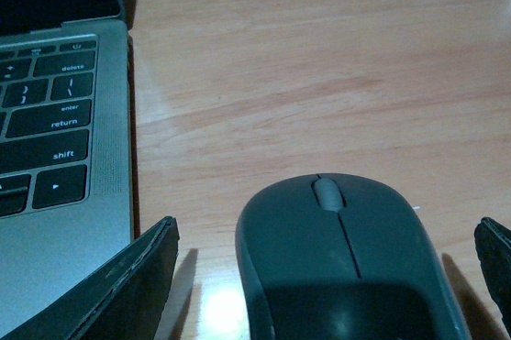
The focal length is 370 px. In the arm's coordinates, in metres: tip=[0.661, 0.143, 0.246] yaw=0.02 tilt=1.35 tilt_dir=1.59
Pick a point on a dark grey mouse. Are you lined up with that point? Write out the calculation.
Dark grey mouse: at (344, 279)
Spot straight below the gripper: (322, 231)
Error right in the image ≈ 0.004 m
Error up in the image ≈ -0.015 m
Image right, in the arm's axes = (cos(yaw), sin(yaw)) = (cos(0.02), sin(0.02)) = (1.000, 0.020)
Image up, in the arm's axes = (-sin(yaw), cos(yaw)) = (-0.020, 1.000)
Move = error right × image right + error up × image up = 0.004 × (1.000, 0.020) + (-0.015) × (-0.020, 1.000) = (0.004, -0.015) m
New position = tip + move = (0.661, 0.143) + (0.004, -0.015) = (0.665, 0.128) m
Distance to move = √(0.004² + (-0.015)²) = 0.016 m
Lined up (within 0.02 m)? 0.016 < 0.02, so yes
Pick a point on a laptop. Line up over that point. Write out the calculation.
Laptop: at (45, 154)
Spot straight below the gripper: (322, 231)
Error right in the image ≈ -0.107 m
Error up in the image ≈ 0.045 m
Image right, in the arm's axes = (cos(yaw), sin(yaw)) = (cos(0.02), sin(0.02)) = (1.000, 0.020)
Image up, in the arm's axes = (-sin(yaw), cos(yaw)) = (-0.020, 1.000)
Move = error right × image right + error up × image up = -0.107 × (1.000, 0.020) + 0.045 × (-0.020, 1.000) = (-0.108, 0.043) m
New position = tip + move = (0.661, 0.143) + (-0.108, 0.043) = (0.553, 0.186) m
Distance to move = √((-0.108)² + 0.043²) = 0.116 m
Lined up before moving (within 0.02 m)? 0.116 ≥ 0.02, so no
